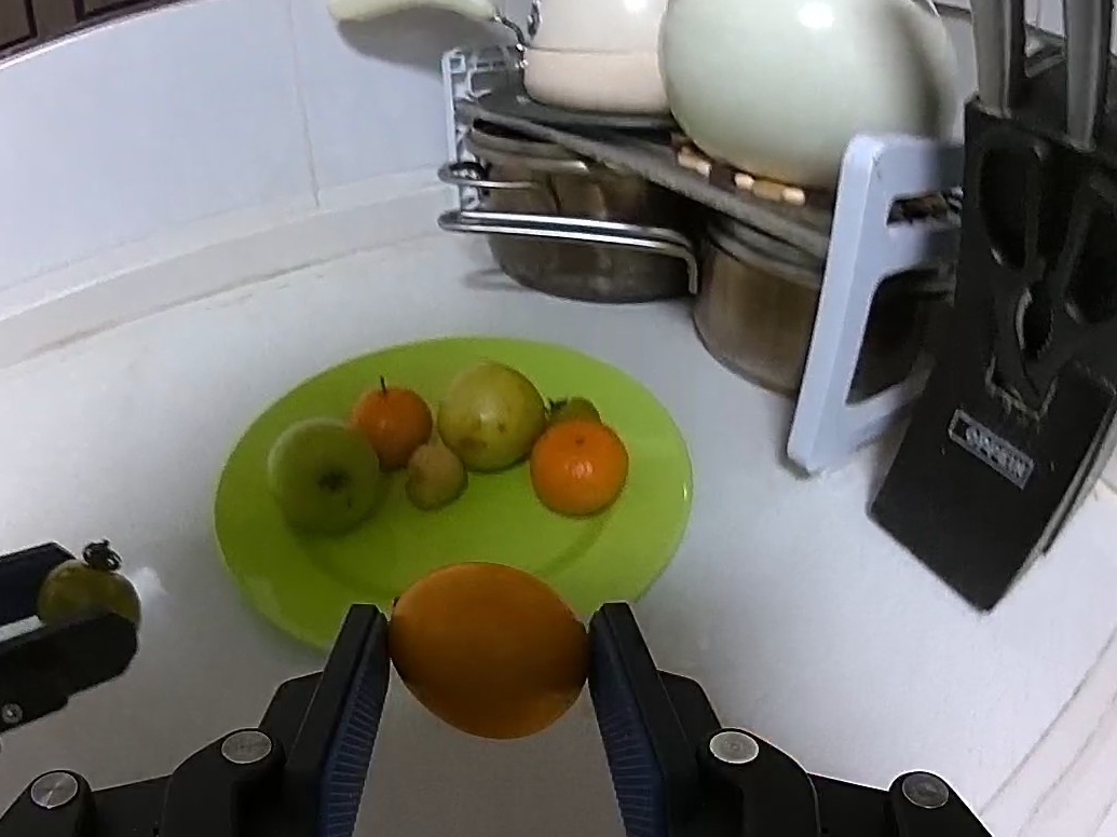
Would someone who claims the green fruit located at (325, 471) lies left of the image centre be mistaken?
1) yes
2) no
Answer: 2) no
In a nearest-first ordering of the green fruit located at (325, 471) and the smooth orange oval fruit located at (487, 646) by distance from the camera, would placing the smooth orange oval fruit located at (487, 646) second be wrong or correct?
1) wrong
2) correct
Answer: 1) wrong
